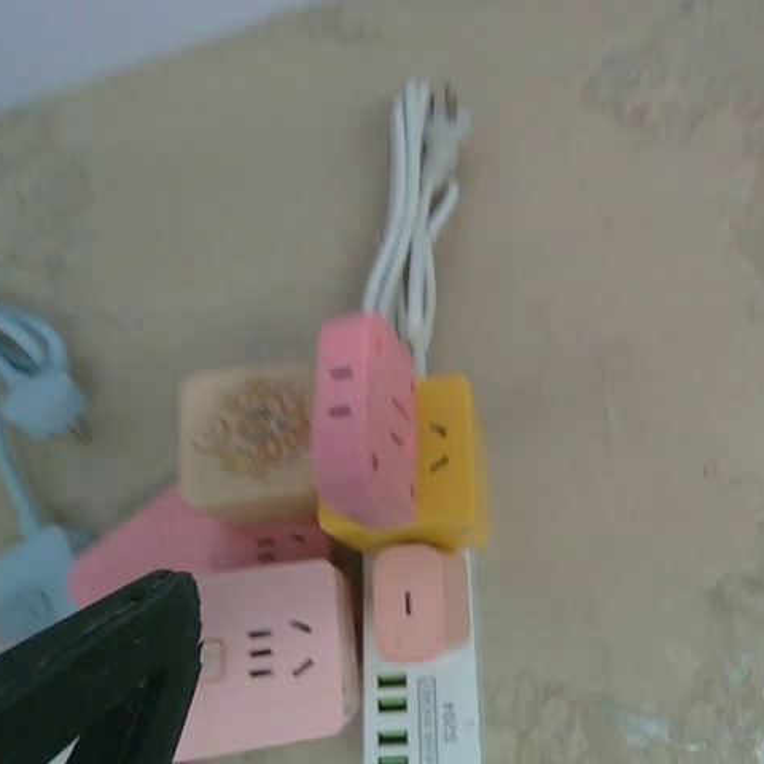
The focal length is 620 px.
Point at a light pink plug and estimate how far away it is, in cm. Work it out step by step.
Pixel: (419, 580)
Edge pixels: (418, 544), (424, 662)
Size in pixels = √((424 - 418)² + (662 - 544)²) = 118 px
True size ≈ 4.2 cm
Distance from the camera = focal length × true size / size in pixels = 620 × 4.2 / 118 = 22.1 cm
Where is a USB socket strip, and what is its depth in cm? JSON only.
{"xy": [422, 707], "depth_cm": 25.9}
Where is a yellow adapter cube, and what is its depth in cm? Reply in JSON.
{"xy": [451, 449], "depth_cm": 23.4}
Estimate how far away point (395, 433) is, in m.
0.208
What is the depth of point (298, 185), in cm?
40.2
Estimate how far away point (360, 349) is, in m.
0.192
